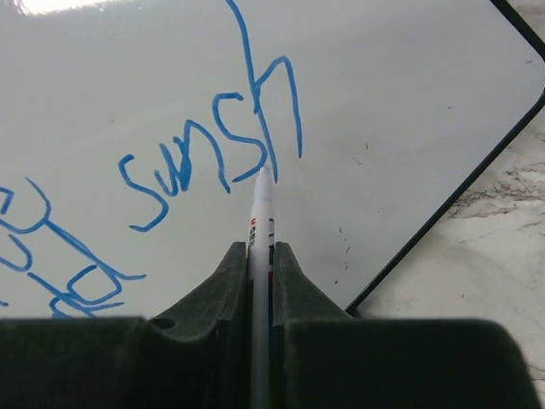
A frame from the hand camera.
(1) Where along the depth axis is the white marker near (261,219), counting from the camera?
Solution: Roughly 15.2 centimeters.
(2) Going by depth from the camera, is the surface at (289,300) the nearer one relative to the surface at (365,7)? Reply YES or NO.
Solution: YES
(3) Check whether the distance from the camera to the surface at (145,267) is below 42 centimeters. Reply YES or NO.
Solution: YES
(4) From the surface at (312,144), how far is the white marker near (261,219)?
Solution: They're about 8.7 centimeters apart.
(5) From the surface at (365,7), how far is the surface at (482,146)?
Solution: Around 11.3 centimeters, point to point.
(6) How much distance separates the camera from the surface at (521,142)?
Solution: I'd estimate 24.9 centimeters.
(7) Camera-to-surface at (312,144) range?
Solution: The camera is 22.4 centimeters from the surface at (312,144).
